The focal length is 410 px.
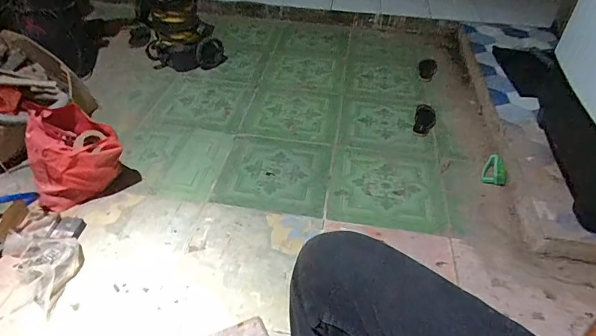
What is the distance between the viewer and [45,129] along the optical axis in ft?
3.888

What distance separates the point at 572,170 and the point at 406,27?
138.4 centimetres

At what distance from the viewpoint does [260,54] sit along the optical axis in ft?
6.507

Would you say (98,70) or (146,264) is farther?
(98,70)

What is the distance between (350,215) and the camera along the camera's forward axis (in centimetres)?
133.9

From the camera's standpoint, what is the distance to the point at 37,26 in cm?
168.4

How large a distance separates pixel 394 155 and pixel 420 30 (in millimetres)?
1009

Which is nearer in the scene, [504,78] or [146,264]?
[146,264]

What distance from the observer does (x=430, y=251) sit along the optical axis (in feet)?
4.033

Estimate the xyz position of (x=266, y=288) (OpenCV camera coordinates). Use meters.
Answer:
(-0.087, 0.329, 1.121)

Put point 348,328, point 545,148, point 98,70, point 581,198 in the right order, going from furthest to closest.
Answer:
point 98,70 > point 545,148 > point 581,198 > point 348,328

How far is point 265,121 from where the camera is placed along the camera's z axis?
5.406 feet

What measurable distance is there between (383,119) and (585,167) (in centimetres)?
75.5

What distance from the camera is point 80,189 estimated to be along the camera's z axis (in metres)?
1.260

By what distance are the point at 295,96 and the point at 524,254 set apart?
1056 millimetres

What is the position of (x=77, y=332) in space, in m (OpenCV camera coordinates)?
(-0.542, 0.405, 1.009)

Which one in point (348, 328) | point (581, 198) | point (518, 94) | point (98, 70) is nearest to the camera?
point (348, 328)

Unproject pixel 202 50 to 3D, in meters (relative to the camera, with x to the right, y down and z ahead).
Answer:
(-0.442, -0.543, 1.888)

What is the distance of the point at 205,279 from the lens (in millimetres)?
1135

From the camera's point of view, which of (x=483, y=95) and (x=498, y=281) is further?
(x=483, y=95)

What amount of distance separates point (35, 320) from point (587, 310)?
4.643 feet

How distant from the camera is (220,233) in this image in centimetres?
125.9

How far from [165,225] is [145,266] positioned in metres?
0.148
